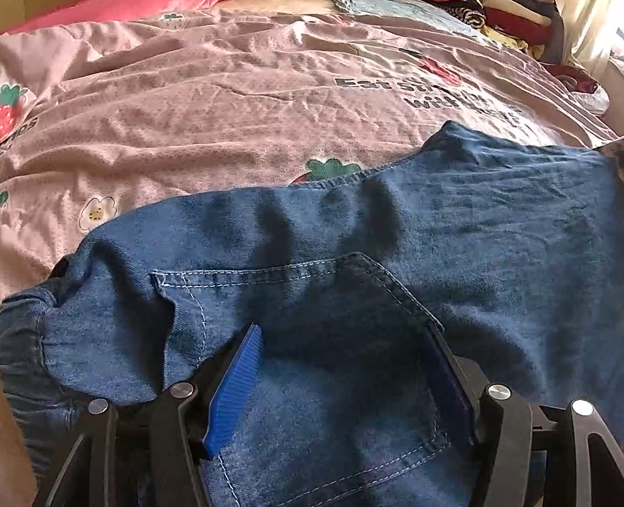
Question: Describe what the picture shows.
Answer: A blue denim garment with a stitched pocket lies on a pink bedsheet printed with strawberries and flowers, with dark gripper fingers in front and a pile of folded fabrics in the background.

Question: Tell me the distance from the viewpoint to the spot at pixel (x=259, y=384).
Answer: The range from the camera to the spot at pixel (x=259, y=384) is 4.1 inches.

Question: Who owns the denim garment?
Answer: I can't tell from the photo who owns it.

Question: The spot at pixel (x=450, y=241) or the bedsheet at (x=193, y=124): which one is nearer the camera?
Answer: In the comparison between the spot at pixel (x=450, y=241) and the bedsheet at (x=193, y=124), the closer to the camera is the spot at pixel (x=450, y=241).

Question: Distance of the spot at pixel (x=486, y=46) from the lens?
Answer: The camera is separated from the spot at pixel (x=486, y=46) by 18.6 inches.

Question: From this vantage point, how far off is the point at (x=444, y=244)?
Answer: The photo places the point at (x=444, y=244) at a depth of 5.2 inches.

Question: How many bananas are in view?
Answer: None.

